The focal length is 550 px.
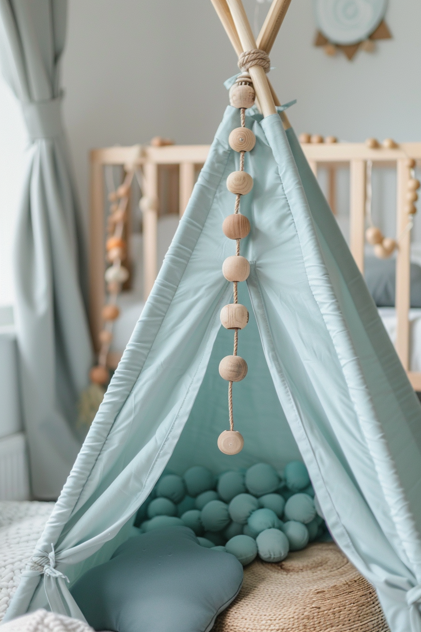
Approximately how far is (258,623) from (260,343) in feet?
2.37

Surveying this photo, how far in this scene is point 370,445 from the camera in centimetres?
101

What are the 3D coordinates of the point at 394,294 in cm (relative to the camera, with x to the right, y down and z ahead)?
(67, -8, 203)

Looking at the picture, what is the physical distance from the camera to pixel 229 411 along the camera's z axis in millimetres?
1131

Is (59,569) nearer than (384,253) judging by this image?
Yes

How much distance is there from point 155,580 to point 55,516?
26 centimetres

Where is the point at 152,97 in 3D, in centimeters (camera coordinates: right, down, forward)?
(-30, -113, 287)

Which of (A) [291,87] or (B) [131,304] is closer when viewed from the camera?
(B) [131,304]

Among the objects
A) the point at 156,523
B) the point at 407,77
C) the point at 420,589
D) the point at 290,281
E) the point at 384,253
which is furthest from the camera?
the point at 407,77

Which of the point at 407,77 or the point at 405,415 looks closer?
the point at 405,415

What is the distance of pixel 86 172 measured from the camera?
2.50 meters

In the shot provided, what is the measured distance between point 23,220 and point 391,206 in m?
1.80

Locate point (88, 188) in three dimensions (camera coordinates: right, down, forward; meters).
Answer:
(-0.55, -0.58, 2.51)

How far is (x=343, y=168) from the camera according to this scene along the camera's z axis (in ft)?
9.22

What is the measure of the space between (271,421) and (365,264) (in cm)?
78

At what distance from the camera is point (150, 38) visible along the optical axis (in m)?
2.83

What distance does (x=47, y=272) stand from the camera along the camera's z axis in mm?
1973

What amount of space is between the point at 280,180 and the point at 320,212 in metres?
0.20

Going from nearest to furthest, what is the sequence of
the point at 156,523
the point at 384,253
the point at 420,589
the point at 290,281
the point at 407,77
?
the point at 420,589
the point at 290,281
the point at 156,523
the point at 384,253
the point at 407,77

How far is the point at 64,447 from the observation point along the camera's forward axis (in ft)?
6.77

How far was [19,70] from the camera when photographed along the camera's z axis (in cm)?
191

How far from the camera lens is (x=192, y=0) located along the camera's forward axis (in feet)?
9.61

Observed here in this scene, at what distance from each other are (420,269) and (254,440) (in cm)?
91
